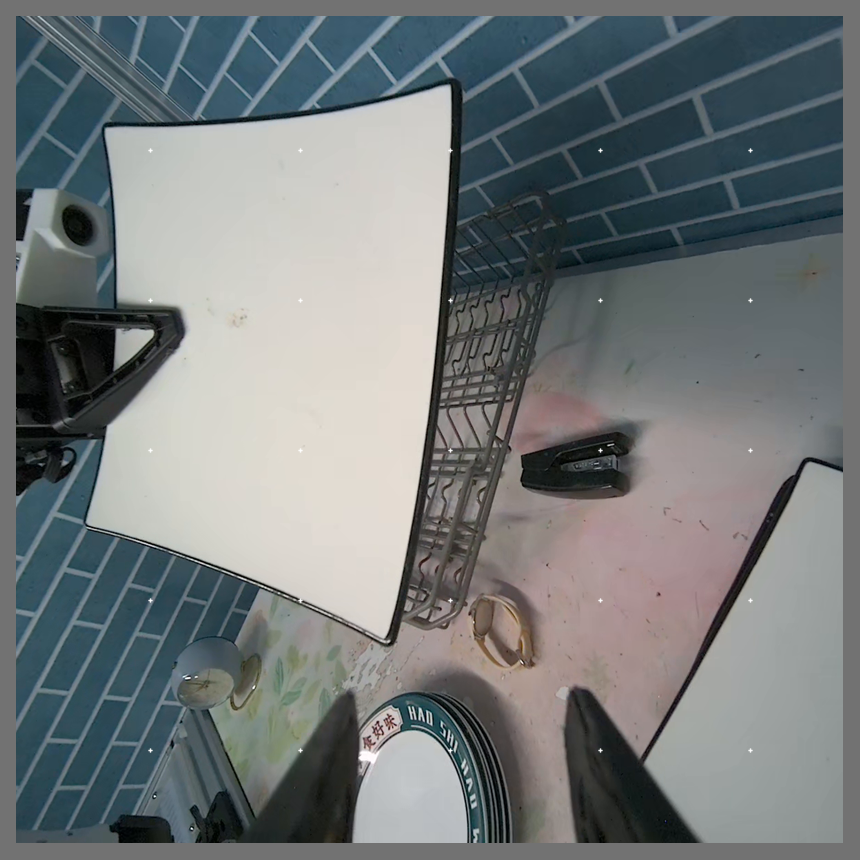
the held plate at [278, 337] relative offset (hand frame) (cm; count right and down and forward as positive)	-8.4, -3.1, 15.6
